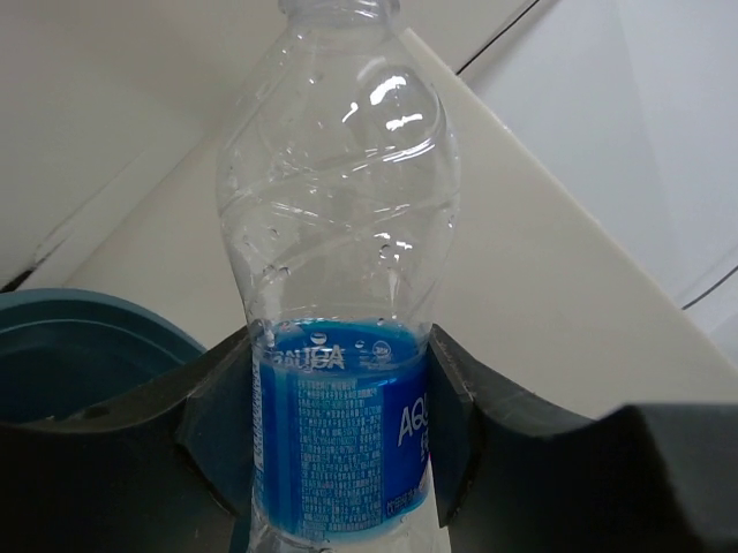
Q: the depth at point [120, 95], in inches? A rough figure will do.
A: Point [120, 95] sits about 17in away.
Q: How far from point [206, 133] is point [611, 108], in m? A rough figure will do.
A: About 0.95m, straight-line.
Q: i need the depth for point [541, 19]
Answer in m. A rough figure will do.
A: 1.08m or so.
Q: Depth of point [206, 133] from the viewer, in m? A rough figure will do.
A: That's 0.53m.
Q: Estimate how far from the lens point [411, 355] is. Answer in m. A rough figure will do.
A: Close to 0.11m.
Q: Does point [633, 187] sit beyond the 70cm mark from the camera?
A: Yes.
